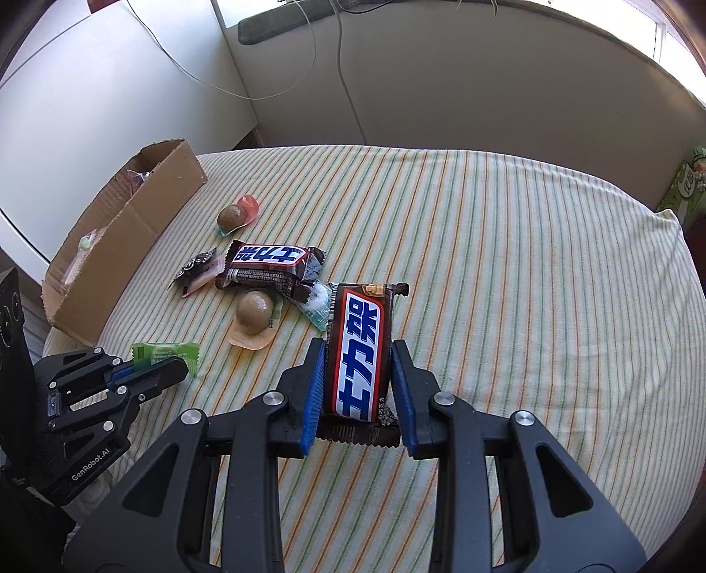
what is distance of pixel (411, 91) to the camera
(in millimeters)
The camera is 454 mm from pixel (411, 91).
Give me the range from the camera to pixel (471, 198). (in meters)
Approximately 0.19 m.
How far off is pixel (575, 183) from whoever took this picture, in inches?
7 in from the camera.
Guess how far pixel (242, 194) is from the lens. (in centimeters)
The depth is 25 cm.
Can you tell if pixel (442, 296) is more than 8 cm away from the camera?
Yes.
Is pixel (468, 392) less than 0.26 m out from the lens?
Yes.
